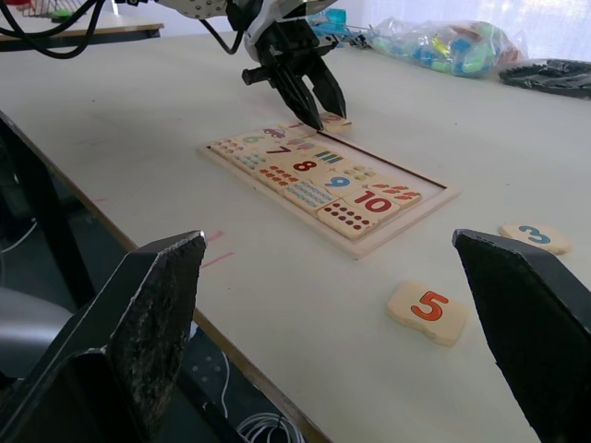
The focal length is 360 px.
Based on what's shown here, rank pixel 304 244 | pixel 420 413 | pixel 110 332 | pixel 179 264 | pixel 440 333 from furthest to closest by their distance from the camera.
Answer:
pixel 304 244 → pixel 440 333 → pixel 420 413 → pixel 179 264 → pixel 110 332

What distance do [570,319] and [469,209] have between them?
230mm

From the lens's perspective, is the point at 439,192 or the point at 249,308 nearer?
the point at 249,308

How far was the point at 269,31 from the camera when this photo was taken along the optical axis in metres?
0.336

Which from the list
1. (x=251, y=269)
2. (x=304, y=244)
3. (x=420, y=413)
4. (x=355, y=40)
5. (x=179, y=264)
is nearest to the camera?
(x=179, y=264)

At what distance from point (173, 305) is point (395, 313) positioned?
0.135m

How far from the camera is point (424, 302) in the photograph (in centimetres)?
19.0

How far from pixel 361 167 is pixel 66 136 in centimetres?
29.2

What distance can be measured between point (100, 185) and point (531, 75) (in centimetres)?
63.6

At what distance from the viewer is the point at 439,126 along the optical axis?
411mm

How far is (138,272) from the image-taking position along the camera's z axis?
0.069 meters

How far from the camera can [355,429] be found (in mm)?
140

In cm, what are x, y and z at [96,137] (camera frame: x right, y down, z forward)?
(-19.7, -8.1, 35.6)

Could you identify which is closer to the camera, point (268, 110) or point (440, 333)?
point (440, 333)

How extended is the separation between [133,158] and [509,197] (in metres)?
0.321

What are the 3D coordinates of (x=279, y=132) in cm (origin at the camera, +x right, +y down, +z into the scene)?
(-1.6, -8.9, 36.9)

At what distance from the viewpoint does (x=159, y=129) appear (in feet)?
1.243

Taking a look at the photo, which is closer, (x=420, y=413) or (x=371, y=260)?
(x=420, y=413)

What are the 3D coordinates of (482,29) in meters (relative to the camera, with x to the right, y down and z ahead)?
(0.323, -0.329, 0.617)

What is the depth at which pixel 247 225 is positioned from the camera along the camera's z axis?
24.7 centimetres

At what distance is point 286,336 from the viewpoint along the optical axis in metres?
0.174

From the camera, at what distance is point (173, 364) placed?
0.076m
